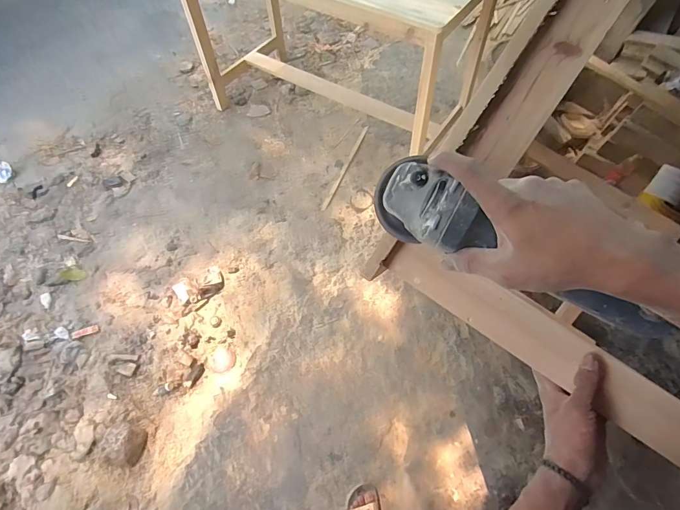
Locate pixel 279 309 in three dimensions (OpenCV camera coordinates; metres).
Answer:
(-0.225, 0.207, 1.490)

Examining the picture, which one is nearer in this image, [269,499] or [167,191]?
[269,499]

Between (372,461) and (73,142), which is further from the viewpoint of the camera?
(73,142)

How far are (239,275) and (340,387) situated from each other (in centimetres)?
60.6

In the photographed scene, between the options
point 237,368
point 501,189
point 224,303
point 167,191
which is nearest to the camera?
point 501,189

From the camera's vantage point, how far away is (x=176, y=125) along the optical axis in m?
2.057

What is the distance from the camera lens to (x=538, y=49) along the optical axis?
16.50 inches

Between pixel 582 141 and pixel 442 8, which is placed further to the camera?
pixel 582 141

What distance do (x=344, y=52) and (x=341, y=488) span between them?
7.521 feet

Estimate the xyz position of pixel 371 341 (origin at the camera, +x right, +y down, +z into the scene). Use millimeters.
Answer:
(116, 317, 1432)

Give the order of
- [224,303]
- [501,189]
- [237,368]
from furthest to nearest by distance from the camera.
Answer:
1. [224,303]
2. [237,368]
3. [501,189]

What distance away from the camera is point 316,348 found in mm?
1414

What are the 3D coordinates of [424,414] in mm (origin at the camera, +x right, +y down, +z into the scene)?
(291, 545, 1330)

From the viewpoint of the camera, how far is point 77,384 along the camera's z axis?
4.728ft

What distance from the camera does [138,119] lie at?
208.9cm

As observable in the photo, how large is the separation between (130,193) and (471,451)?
178.8 cm

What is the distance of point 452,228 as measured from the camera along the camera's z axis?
0.321 meters

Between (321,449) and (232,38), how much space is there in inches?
94.82

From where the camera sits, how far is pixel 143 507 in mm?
1184

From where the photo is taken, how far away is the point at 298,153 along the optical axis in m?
1.949

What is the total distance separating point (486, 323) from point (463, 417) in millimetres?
1038

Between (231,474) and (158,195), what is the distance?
1.259 metres

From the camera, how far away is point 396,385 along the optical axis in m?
1.367
